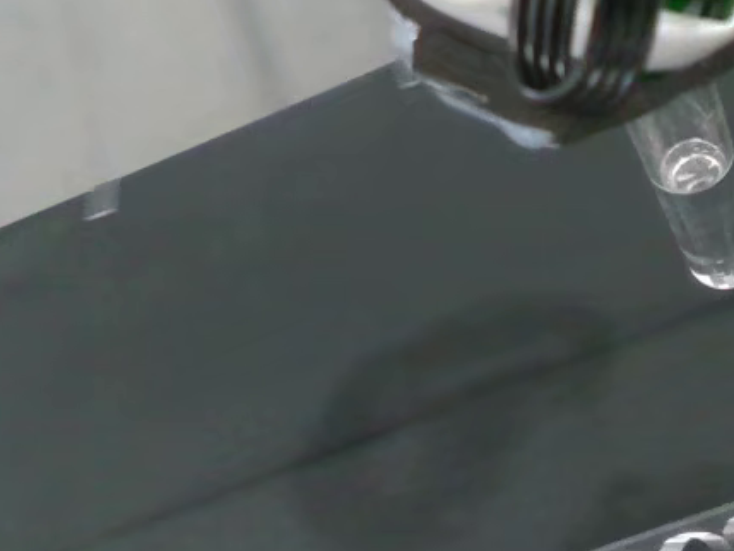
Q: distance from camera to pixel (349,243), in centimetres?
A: 65.9 cm.
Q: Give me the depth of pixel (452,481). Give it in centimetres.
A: 50.8 cm.
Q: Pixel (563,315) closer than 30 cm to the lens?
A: No.
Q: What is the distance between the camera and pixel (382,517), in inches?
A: 20.1 in.
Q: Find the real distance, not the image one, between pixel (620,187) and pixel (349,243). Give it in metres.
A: 0.172 m.
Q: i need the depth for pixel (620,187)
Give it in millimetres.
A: 599 mm.
